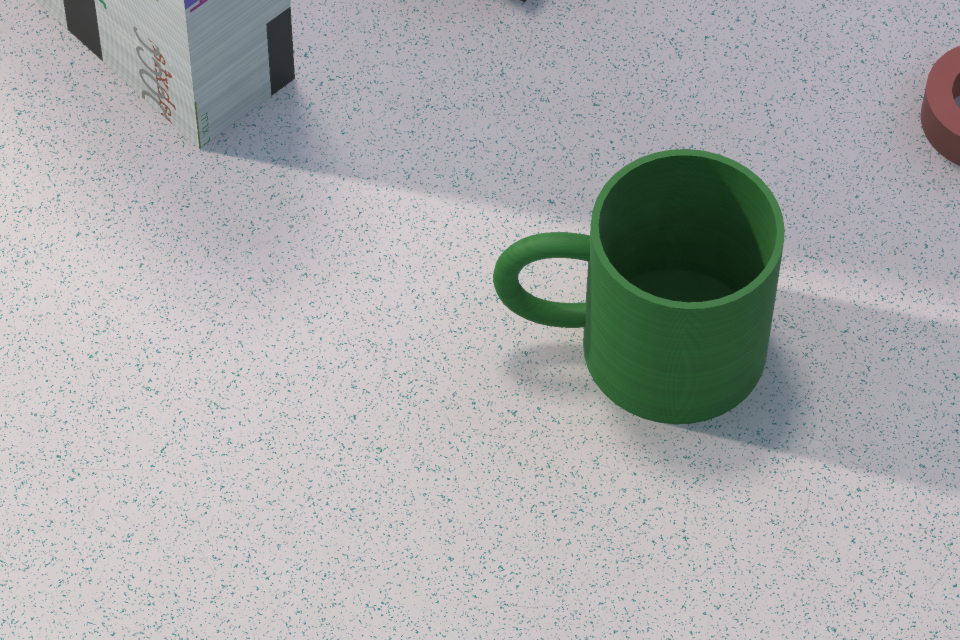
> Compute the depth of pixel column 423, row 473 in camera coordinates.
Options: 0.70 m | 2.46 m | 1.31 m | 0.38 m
1.31 m
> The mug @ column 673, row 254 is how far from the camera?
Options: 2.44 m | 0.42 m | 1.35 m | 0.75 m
1.35 m
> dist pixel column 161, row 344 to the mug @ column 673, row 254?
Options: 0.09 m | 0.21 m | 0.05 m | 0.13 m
0.21 m
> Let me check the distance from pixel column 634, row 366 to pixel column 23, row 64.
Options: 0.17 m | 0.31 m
0.31 m
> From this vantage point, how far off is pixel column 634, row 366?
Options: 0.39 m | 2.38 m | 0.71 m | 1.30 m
1.30 m
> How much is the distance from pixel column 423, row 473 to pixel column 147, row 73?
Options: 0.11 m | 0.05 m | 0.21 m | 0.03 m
0.21 m
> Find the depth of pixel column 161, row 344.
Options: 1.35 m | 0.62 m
1.35 m
